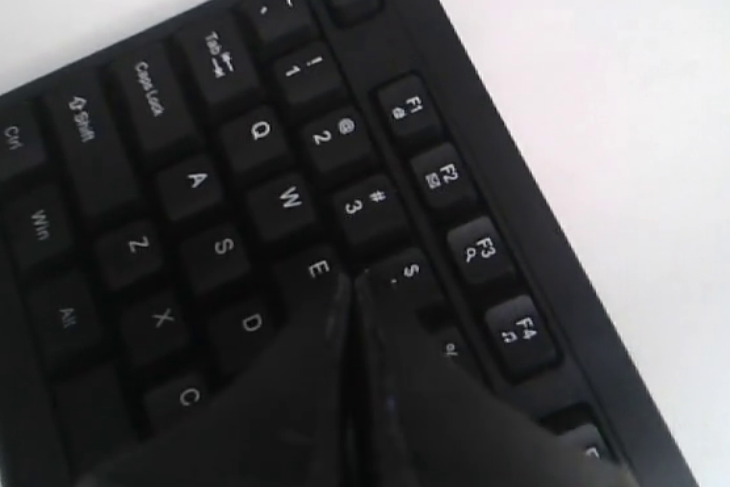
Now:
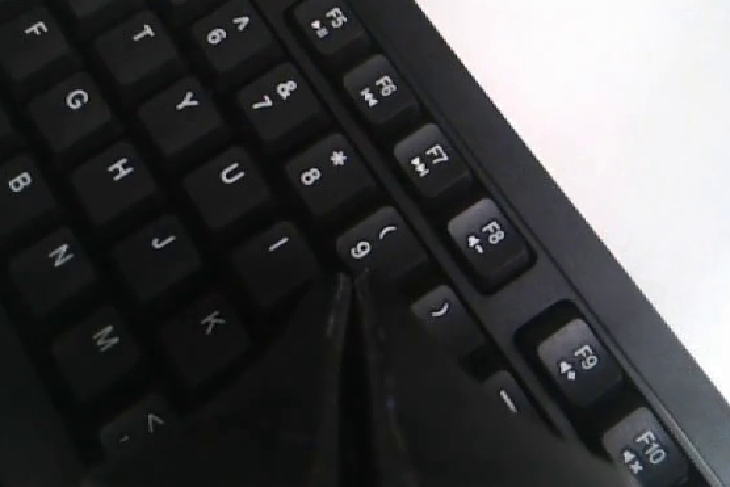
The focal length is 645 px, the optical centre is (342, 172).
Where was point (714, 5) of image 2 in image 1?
out of view
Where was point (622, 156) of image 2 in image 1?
out of view
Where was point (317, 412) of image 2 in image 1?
on the gripper
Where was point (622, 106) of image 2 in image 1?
out of view
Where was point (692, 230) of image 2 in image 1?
out of view
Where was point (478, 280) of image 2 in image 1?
moved
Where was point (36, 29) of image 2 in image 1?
hidden
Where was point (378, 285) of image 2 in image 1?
on the gripper
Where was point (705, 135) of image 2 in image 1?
out of view
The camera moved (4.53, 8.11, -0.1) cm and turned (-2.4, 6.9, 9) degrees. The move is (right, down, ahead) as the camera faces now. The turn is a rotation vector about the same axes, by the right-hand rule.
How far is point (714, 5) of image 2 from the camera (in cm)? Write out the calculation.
In image 1: out of view, so can't triangulate
Estimated depth ~ 15.7 cm
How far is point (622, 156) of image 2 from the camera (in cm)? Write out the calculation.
In image 1: out of view, so can't triangulate
Estimated depth ~ 15.1 cm
